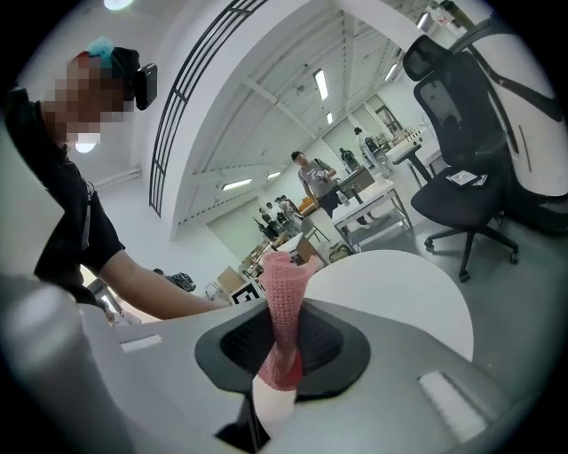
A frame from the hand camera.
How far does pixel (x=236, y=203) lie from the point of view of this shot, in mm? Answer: 5277
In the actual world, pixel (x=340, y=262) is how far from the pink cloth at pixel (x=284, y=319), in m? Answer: 0.411
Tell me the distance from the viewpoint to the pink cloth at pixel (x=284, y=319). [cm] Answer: 8.4
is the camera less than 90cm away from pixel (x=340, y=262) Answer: yes
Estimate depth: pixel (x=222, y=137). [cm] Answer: 203.4
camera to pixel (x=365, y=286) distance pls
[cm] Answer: 28.5
